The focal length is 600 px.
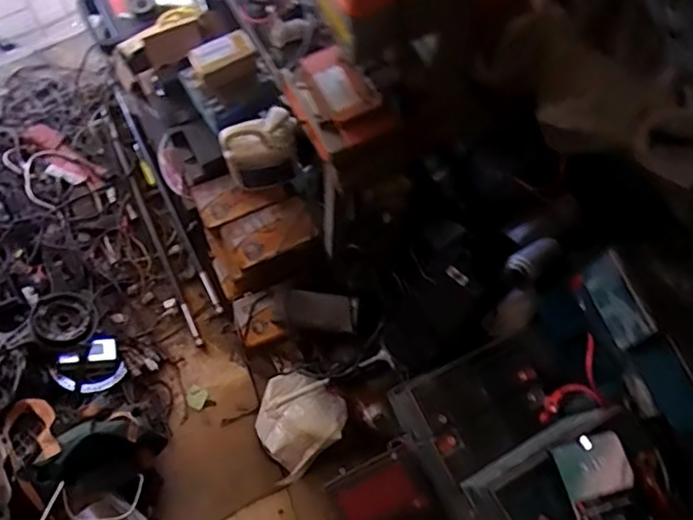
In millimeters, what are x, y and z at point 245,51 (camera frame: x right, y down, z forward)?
(-181, -375, 1069)

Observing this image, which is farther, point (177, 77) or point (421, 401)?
point (177, 77)

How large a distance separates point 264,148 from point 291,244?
0.637ft

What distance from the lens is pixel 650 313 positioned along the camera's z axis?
638 mm

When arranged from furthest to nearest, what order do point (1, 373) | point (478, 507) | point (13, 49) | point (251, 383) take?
point (13, 49) > point (251, 383) > point (1, 373) > point (478, 507)

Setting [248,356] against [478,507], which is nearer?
[478,507]

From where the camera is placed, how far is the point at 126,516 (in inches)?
39.96

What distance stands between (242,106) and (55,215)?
1.643ft

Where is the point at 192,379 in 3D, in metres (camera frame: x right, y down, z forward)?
(-0.324, 0.251, 1.252)

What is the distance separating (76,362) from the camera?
3.877 feet

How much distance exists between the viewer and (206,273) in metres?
1.294

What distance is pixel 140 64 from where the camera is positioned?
1.164 m

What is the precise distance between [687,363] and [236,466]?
869 mm

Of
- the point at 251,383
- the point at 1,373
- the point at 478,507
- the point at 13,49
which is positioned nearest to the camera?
the point at 478,507

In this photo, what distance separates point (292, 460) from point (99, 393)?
422mm

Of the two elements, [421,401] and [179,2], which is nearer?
[421,401]

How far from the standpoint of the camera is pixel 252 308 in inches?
46.64

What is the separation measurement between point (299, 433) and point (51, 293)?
581 millimetres

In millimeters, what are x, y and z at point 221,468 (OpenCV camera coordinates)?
(-247, 414, 1181)

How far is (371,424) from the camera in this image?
114.1 centimetres

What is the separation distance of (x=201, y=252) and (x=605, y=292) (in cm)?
88.0

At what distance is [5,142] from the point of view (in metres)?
1.337

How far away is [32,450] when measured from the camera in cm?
103.1
